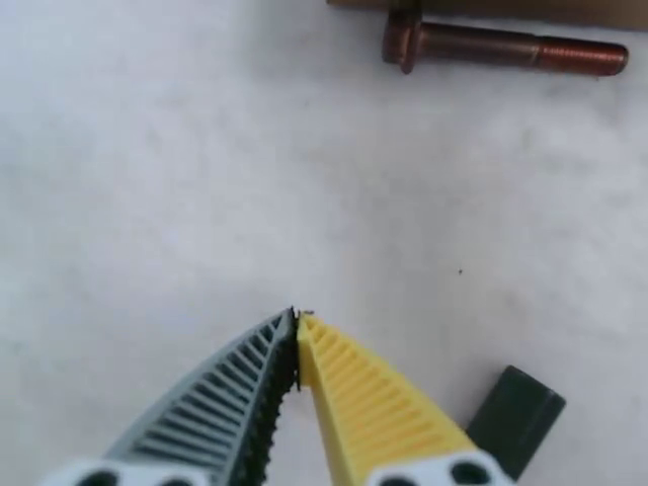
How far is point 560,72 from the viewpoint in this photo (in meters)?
0.14

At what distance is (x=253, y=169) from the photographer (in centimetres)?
14.4

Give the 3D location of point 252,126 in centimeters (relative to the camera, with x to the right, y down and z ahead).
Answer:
(-2.0, -3.5, 14.4)

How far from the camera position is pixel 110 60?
0.14 metres

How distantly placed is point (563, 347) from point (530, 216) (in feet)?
0.14

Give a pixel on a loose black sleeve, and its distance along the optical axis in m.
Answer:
[515, 420], 0.128 m

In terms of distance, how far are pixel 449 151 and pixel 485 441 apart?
8.5 centimetres

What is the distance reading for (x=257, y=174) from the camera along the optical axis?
0.473ft

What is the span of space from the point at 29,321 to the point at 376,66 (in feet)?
0.45

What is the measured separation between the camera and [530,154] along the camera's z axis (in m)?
0.14

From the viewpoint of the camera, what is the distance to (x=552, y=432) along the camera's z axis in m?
0.14

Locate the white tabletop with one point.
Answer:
(151,151)

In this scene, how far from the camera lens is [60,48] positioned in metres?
0.15

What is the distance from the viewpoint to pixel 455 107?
0.470 ft

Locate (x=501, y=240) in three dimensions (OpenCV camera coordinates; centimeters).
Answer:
(5.8, 0.1, 14.2)

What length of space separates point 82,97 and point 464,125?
0.393 ft
